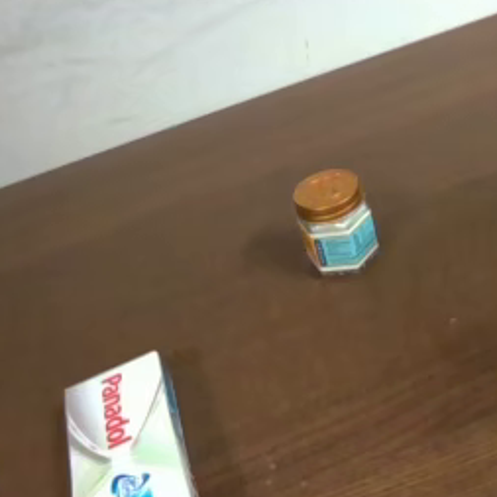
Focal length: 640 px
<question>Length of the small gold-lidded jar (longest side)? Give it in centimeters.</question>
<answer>6.2</answer>
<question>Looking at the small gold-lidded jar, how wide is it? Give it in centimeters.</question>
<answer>4.0</answer>
